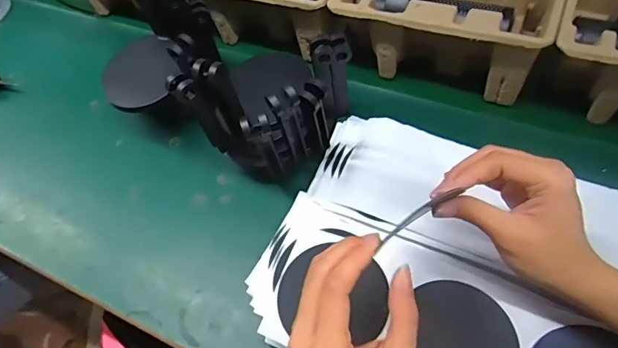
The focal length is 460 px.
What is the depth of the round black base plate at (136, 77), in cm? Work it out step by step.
Opposite edges: (104, 90), (176, 63)
True span ≈ 8.8 cm
Apparent span = √((176 - 104)² + (90 - 63)²) = 77 px
Depth = focal length · true span / apparent span = 460 · 8.8 / 77 = 52.6 cm
